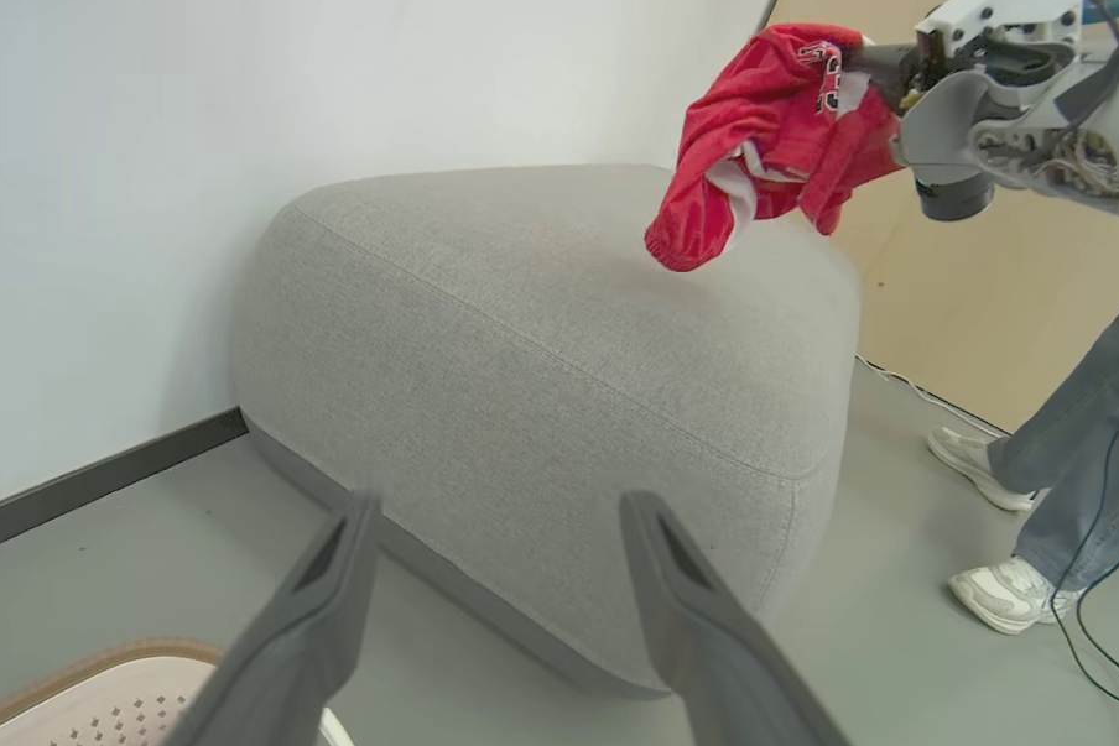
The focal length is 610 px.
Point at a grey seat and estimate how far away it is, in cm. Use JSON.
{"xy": [561, 366], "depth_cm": 44.9}
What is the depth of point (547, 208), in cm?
61.5
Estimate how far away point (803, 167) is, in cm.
43.0
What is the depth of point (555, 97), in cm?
91.0
